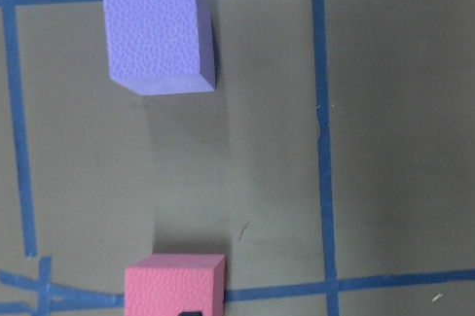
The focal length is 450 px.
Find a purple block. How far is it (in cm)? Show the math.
Pixel: (158, 23)
Opposite edges: (107, 42), (211, 35)
Span in the image = sqrt((211 - 107)^2 + (42 - 35)^2) = 104 px
Actual span: about 7.3 cm
Depth = focal length * actual span / span in the image = 450 * 7.3 / 104 = 31.6 cm
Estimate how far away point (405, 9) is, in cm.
36.0
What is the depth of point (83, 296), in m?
0.35
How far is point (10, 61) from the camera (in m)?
0.34
